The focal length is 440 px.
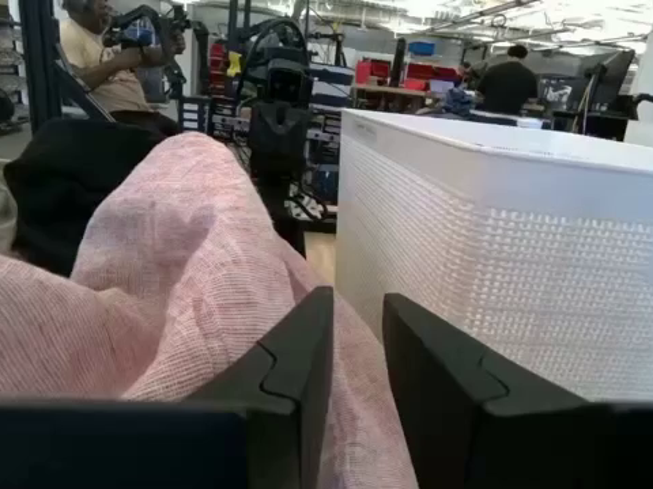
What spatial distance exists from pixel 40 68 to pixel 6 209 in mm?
450

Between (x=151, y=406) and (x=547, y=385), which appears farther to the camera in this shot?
(x=547, y=385)

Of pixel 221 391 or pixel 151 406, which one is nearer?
pixel 151 406

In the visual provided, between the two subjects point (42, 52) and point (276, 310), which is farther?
point (42, 52)

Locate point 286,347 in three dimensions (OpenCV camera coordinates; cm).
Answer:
(-0.7, 1.7, 7.2)

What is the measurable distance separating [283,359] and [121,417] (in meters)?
0.036

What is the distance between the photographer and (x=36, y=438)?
0.034 m

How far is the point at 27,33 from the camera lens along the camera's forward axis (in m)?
0.598

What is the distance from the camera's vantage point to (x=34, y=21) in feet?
1.945

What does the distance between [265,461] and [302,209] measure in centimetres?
77.2

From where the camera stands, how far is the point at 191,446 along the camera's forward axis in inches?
1.35

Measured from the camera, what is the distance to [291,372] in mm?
64

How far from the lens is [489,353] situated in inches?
2.81

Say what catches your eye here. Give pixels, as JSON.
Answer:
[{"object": "pink garment", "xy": [148, 272]}]

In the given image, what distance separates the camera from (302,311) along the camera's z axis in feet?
0.290

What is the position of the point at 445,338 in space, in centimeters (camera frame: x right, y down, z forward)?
(2.0, 1.6, 7.6)

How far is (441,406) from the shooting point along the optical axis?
66mm

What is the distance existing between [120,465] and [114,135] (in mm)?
335
